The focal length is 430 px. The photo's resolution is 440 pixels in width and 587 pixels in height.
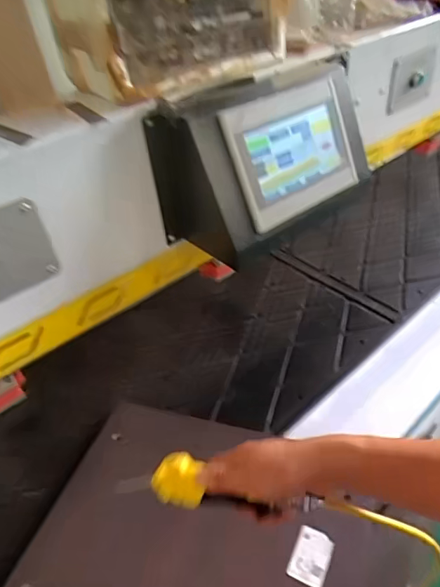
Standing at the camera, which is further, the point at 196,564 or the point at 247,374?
the point at 247,374

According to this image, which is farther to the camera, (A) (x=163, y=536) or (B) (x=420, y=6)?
(B) (x=420, y=6)

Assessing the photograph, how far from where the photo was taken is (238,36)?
545 millimetres

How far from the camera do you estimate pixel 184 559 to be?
0.562 meters

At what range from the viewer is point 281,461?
40.3 cm

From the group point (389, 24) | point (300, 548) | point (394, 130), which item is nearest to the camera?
point (300, 548)

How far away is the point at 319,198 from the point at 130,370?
0.479 m

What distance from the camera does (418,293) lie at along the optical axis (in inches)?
35.33

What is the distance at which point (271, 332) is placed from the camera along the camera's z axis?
871mm

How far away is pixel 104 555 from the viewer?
56.6cm

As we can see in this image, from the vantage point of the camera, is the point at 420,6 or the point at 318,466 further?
the point at 420,6

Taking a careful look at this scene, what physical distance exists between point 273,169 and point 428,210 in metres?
0.830

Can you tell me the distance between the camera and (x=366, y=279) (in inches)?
37.14

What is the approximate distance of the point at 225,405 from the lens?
76.1 centimetres

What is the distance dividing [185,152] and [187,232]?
0.144 metres

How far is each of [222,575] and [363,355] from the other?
42.9 centimetres

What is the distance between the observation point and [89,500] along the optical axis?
2.003 feet

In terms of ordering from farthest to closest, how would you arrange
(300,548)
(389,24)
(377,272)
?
(377,272) > (389,24) > (300,548)

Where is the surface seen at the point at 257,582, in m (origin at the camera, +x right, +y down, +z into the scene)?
(0.047, 0.362, 0.544)

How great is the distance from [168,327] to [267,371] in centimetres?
22.1

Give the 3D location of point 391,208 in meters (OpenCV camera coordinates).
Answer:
(0.478, -0.234, 1.177)

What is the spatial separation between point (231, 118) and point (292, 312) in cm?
49.2

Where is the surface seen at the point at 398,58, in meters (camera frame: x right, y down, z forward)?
(0.320, -0.420, 0.756)
